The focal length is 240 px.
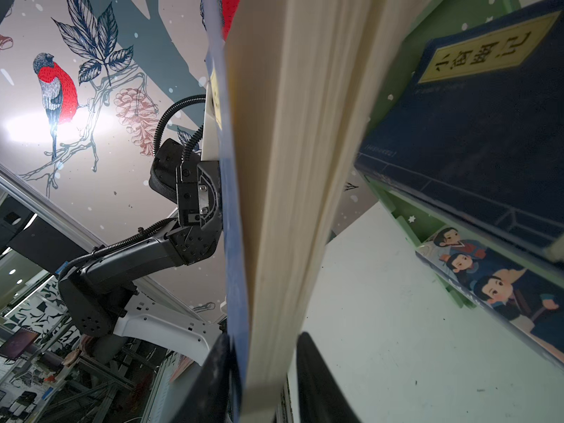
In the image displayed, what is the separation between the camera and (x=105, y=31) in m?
0.532

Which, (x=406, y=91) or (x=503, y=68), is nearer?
(x=503, y=68)

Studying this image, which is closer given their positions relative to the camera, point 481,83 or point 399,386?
point 481,83

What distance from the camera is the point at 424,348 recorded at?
38.5 centimetres

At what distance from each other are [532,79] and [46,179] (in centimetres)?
95.0

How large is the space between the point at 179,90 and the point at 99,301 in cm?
49.5

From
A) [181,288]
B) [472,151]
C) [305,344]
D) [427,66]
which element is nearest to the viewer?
[305,344]

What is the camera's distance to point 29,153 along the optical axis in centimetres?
59.9

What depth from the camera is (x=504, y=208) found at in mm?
120

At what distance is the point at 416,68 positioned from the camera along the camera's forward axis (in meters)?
0.250

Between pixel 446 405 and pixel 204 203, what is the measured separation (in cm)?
38.8

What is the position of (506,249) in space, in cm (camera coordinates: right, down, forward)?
(11.6, 1.8, 13.5)

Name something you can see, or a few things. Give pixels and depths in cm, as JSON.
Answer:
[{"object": "cartoon-cover book", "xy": [512, 293], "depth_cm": 22.6}]

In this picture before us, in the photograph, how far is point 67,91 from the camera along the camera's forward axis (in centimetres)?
56.3

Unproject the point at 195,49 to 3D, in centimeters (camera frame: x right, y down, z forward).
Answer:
(-21.7, -37.9, 57.2)

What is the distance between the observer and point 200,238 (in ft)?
1.111

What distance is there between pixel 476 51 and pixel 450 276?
19.9 centimetres

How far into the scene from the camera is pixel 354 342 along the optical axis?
1.530 ft
